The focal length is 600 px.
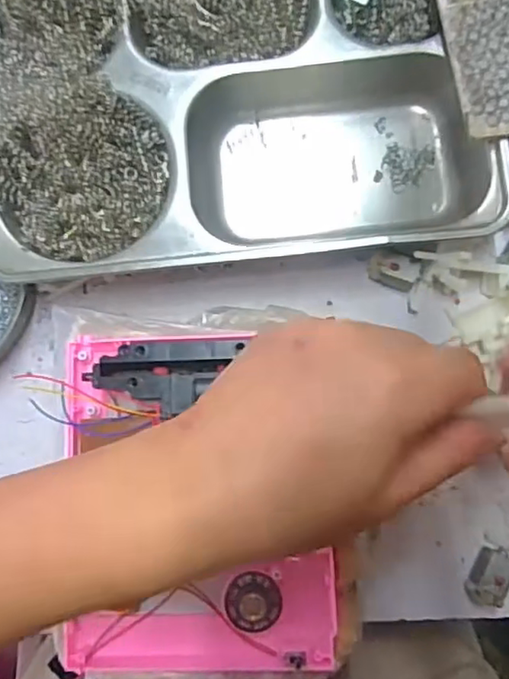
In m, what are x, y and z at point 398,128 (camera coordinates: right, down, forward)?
(0.085, -0.124, 0.351)

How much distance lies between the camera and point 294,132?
353 mm

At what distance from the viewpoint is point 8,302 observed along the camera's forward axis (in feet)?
1.138

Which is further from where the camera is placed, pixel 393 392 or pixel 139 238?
pixel 139 238

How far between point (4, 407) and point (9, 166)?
138 millimetres

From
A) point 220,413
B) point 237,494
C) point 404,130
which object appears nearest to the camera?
point 237,494

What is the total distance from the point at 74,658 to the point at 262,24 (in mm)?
351

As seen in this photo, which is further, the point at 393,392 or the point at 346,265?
the point at 346,265

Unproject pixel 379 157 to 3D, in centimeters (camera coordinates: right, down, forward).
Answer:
(7.4, -10.8, 35.3)

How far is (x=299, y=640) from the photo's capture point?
297 millimetres

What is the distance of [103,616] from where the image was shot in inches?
11.77

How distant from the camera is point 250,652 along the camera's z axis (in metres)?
0.292

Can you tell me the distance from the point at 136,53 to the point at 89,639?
1.023 feet

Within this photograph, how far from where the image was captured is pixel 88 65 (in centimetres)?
32.9

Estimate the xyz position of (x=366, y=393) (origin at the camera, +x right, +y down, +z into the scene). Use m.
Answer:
(0.035, 0.017, 0.187)

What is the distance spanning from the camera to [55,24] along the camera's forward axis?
0.330m

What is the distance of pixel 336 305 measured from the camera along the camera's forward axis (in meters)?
0.348

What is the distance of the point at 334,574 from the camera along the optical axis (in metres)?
0.289

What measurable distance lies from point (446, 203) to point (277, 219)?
0.313 ft

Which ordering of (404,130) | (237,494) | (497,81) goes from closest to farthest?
1. (237,494)
2. (497,81)
3. (404,130)

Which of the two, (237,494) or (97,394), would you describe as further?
(97,394)

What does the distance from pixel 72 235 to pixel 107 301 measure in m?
0.048

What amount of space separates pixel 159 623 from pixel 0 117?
281 millimetres
